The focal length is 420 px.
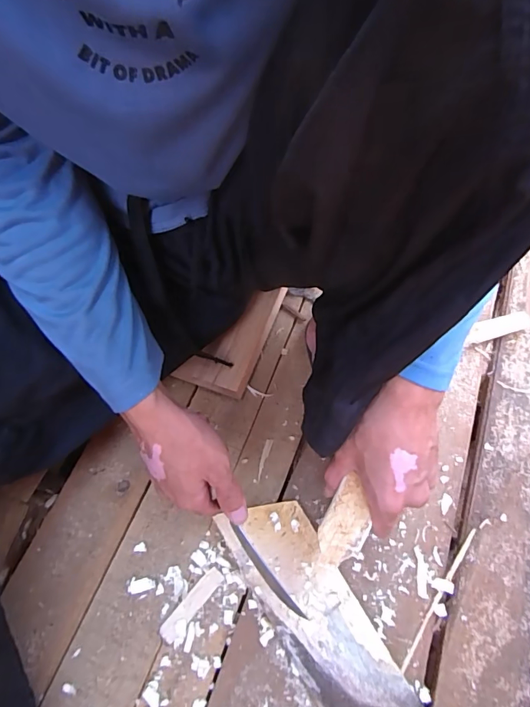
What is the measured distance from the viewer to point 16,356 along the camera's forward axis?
1.092ft

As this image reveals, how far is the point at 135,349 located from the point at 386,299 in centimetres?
20.2

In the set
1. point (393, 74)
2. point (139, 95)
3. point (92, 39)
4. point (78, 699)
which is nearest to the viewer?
point (393, 74)

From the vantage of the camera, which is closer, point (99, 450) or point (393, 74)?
point (393, 74)

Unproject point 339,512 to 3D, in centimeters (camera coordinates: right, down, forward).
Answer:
(6.8, 14.4, 38.8)

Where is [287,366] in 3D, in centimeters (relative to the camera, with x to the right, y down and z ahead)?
(3.0, 1.7, 57.0)

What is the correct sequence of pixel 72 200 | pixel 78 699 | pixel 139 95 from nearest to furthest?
pixel 139 95, pixel 72 200, pixel 78 699

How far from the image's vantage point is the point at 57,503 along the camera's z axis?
0.50m

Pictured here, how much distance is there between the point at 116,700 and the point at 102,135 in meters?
0.50

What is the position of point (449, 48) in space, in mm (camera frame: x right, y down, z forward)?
(57, -94, 129)

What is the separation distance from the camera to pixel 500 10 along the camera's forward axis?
0.387 ft

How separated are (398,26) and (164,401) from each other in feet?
0.95

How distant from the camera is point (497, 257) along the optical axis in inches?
7.51

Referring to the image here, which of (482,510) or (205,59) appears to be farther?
(482,510)

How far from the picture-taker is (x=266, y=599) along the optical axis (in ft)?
1.43

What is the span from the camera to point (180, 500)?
36.9cm

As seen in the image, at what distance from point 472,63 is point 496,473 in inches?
19.21

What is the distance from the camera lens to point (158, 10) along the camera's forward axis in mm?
183

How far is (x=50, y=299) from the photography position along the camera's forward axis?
32.1cm

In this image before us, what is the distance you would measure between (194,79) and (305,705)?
0.52 meters

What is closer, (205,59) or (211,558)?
(205,59)

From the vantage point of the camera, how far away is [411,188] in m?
0.18

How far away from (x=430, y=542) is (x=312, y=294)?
1.133ft
